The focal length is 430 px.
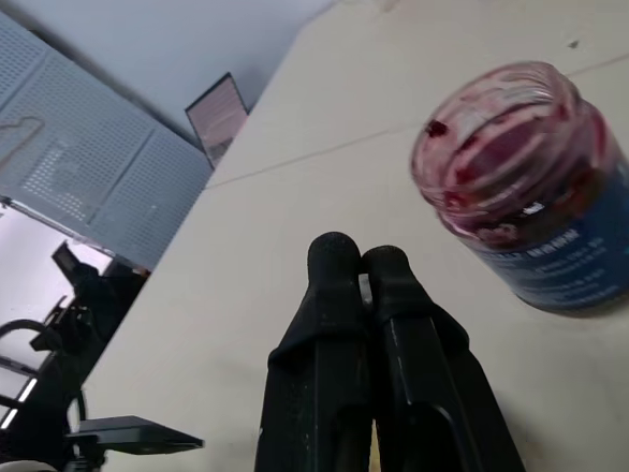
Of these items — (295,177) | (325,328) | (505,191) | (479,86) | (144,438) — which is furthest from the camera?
(295,177)

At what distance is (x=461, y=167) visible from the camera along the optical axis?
5.66 inches

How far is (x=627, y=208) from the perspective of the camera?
133mm

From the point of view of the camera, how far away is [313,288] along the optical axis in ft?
0.27

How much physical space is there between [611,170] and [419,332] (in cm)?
10.1

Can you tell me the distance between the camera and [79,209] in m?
1.37

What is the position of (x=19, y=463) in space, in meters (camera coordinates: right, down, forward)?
(-0.148, 0.114, 0.210)

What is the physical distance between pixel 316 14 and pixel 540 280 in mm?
789

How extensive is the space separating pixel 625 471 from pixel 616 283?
5.8 centimetres

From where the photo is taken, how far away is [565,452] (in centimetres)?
13.9

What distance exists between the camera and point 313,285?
82 millimetres

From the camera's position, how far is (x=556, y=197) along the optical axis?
122 mm

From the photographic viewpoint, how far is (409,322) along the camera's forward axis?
0.07 metres

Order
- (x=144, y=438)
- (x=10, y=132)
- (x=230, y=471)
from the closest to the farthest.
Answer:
(x=144, y=438), (x=230, y=471), (x=10, y=132)

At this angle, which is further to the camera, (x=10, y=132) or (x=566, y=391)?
(x=10, y=132)

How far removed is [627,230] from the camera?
0.14m

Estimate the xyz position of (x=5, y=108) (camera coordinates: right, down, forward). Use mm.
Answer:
(-920, -379, 1246)

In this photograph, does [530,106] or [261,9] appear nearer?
[530,106]

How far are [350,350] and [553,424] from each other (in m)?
0.12

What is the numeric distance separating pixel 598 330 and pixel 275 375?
13.9 centimetres

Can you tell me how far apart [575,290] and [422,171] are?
0.07 metres

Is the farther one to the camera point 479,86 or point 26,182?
point 26,182

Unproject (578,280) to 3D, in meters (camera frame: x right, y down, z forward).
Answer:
(0.089, 0.015, 0.142)
